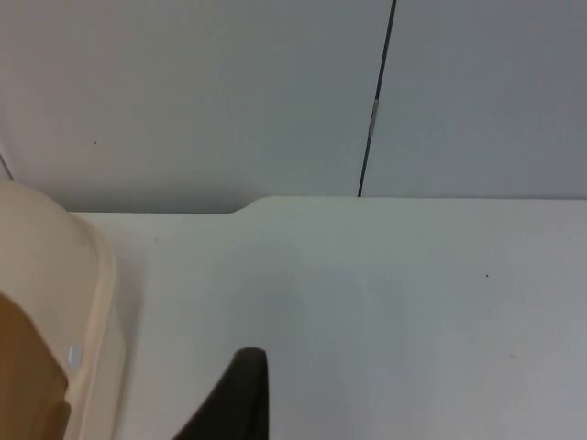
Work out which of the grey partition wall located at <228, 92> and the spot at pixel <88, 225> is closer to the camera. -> Closer: the spot at pixel <88, 225>
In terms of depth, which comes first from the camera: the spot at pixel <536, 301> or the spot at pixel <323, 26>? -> Should be the spot at pixel <323, 26>.
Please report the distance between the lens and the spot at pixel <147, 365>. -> Close to 0.528 metres.
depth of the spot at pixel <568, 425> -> About 0.495 metres from the camera.
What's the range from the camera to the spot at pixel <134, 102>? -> I'd estimate 0.553 metres.
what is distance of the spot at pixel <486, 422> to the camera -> Approximately 0.497 metres.
